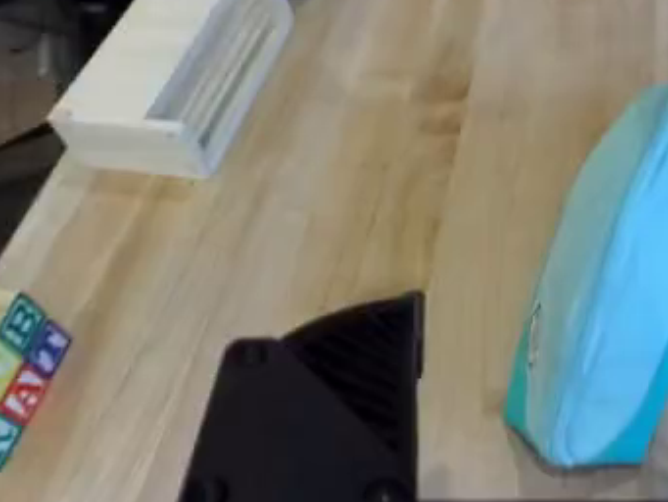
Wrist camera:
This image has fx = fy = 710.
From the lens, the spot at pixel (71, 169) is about 59 cm away.
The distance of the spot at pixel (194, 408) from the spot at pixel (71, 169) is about 25 cm.
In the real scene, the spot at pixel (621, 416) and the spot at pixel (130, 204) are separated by 38 cm, point to point.
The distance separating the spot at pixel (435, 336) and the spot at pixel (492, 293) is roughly 5 cm.
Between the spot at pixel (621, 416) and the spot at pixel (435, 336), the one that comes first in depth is the spot at pixel (621, 416).
